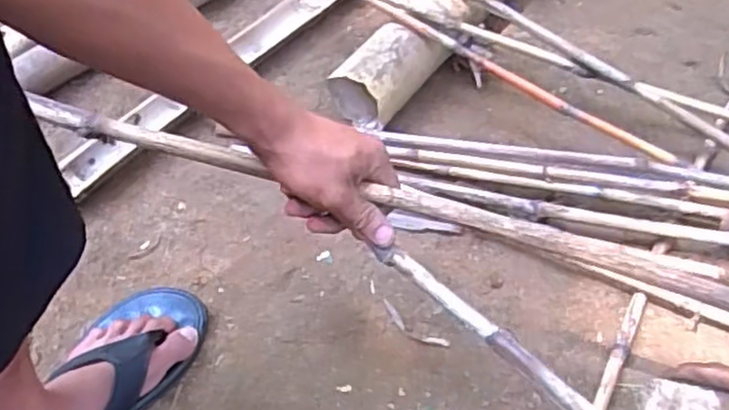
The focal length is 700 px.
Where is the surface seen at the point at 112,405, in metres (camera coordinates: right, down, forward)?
(-0.239, 0.190, 0.645)

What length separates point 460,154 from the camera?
83.4 cm

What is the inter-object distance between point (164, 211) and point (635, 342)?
0.554 metres

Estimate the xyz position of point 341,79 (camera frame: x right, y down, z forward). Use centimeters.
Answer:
(-3.0, -14.9, 84.6)

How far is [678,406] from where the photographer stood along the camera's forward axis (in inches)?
22.73

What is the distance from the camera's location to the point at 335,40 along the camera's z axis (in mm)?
1002

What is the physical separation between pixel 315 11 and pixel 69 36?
638 millimetres

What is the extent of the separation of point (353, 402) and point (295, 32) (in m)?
0.524

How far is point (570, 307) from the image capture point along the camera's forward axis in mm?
766

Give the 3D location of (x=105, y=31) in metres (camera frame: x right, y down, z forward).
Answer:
(-0.146, -0.097, 0.391)

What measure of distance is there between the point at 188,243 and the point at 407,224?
260 millimetres

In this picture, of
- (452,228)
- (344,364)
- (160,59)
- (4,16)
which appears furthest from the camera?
(452,228)

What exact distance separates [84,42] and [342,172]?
19.3cm

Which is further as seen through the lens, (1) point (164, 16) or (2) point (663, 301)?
(2) point (663, 301)

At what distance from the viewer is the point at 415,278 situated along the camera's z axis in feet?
1.766

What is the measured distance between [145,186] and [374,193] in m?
0.435

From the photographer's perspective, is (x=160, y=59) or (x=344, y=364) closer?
(x=160, y=59)

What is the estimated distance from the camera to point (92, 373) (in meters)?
0.637

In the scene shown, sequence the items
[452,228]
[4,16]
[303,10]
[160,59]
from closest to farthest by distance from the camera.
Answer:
[4,16], [160,59], [452,228], [303,10]

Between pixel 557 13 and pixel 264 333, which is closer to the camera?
pixel 264 333

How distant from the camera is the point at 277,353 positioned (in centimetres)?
73.6

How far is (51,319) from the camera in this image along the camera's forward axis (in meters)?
0.768

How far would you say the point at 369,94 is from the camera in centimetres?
83.9
